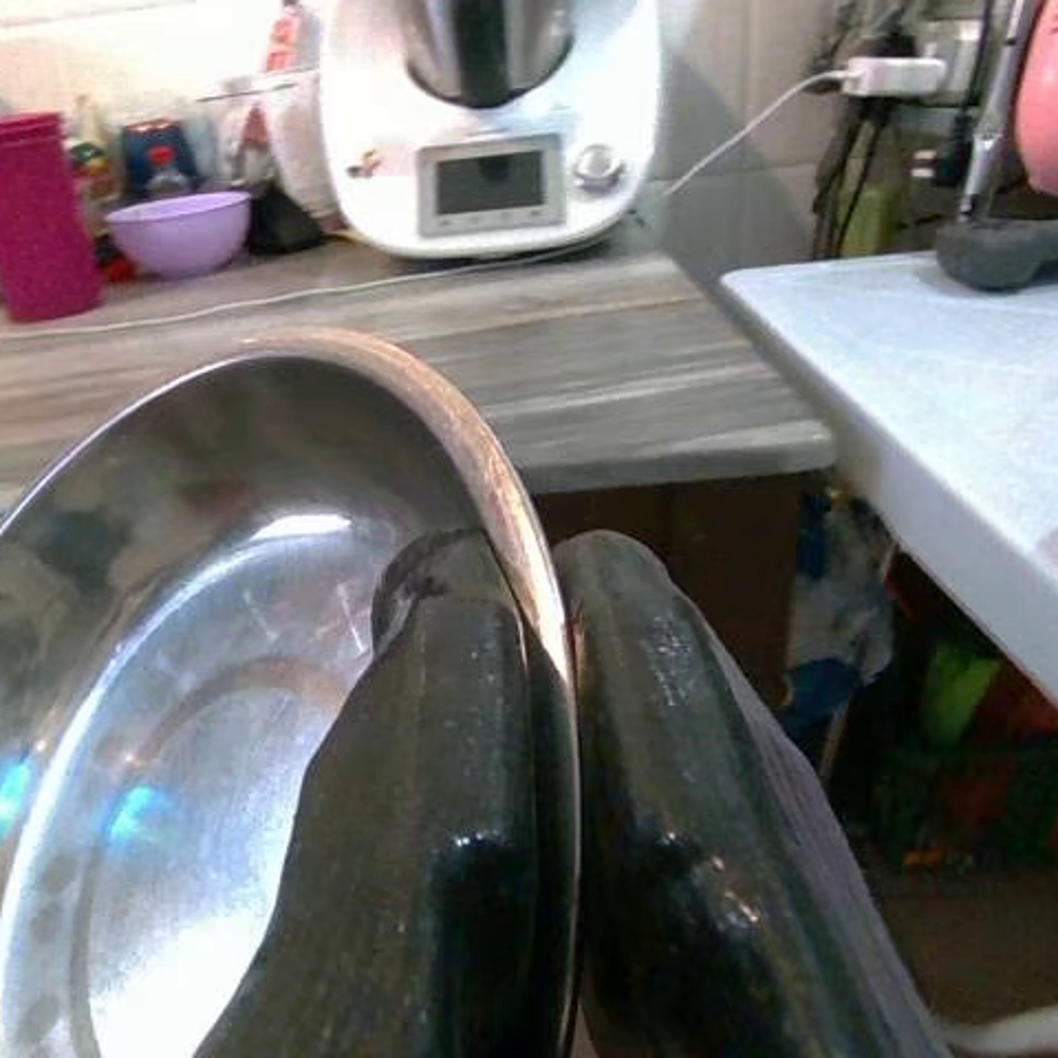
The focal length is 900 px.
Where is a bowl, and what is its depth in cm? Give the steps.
Location: (170, 236)
Edge pixels: (120, 247), (248, 226)
Size in pixels = sqrt((248 - 120)^2 + (247 - 226)^2) = 130 px
True size: about 12.2 cm
Distance from the camera = focal length * true size / size in pixels = 900 * 12.2 / 130 = 84.5 cm
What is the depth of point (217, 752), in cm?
17.0
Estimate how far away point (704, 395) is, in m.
0.440
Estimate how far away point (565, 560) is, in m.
0.090
